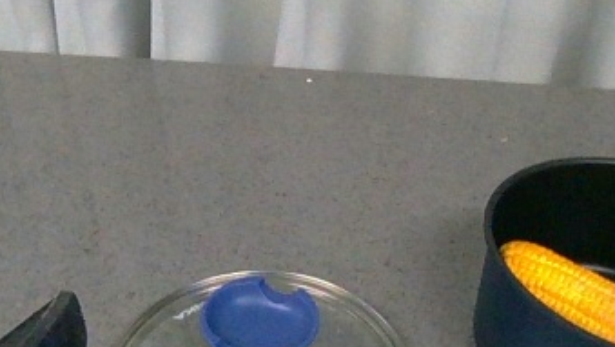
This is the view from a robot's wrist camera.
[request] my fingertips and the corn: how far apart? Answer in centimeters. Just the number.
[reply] 32.1
